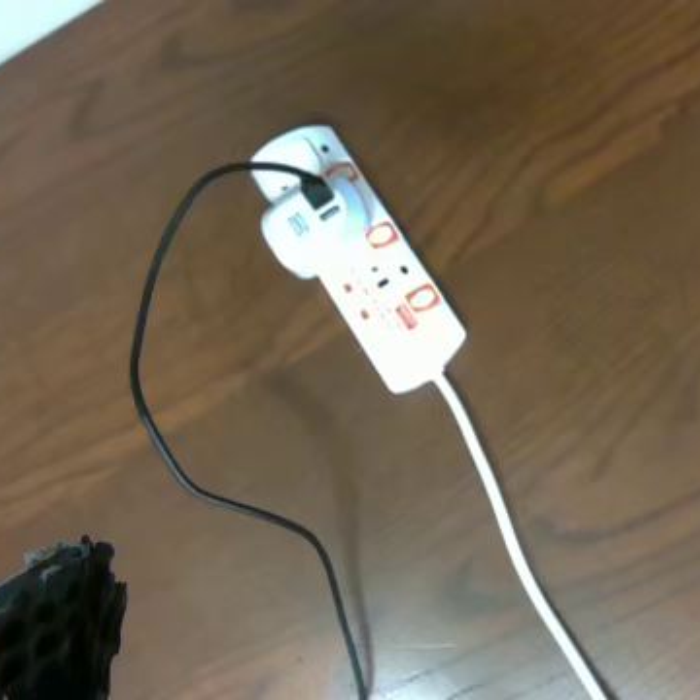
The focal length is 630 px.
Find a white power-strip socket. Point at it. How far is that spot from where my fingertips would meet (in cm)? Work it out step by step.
Where the fingertips would meet: at (403, 578), depth ≈ 9.5 cm
White power-strip socket: at (382, 288), depth ≈ 43.3 cm
Ahead = object depth − fingertip depth = 43.3 − 9.5 = 33.8 cm
Right of the fingertips ≈ -1.5 cm
Down from the fingertips ≈ -7.5 cm
Distance = √(ahead² + right² + down²) = √(33.8² + (-1.5)² + (-7.5)²) = 34.7 cm
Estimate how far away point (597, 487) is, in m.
0.425
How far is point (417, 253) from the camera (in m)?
0.462
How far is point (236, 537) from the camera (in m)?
0.445
